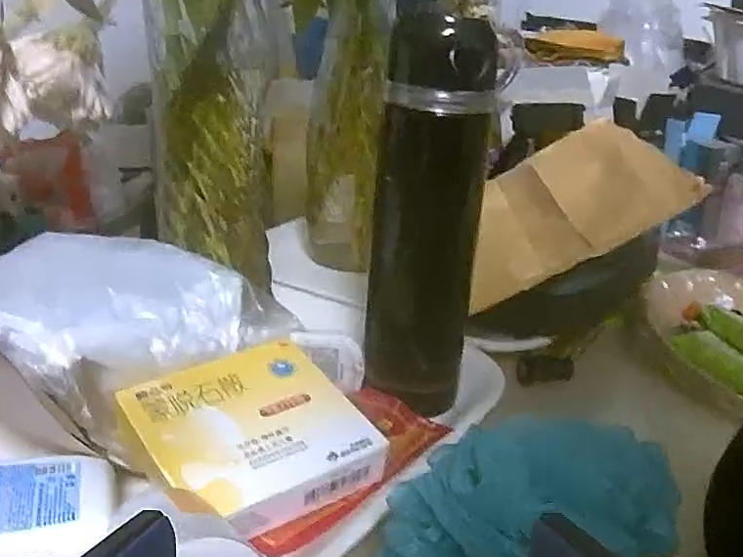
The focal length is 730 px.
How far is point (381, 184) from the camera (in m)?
0.404
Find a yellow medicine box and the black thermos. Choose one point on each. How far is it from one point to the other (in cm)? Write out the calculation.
Yellow medicine box: at (251, 434), depth ≈ 35.9 cm
Black thermos: at (426, 215), depth ≈ 40.1 cm
Difference across the image ≈ 14.9 cm
Depth difference = 40.1 − 35.9 = 4.2 cm
Straight-line distance = √(difference across the image² + depth difference²) = √(14.9² + 4.2²) = 15.5 cm
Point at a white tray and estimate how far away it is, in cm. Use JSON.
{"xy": [480, 381], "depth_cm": 47.5}
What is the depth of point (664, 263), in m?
0.671
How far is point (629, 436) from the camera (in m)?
0.292
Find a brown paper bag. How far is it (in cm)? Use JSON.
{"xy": [583, 195], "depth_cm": 51.5}
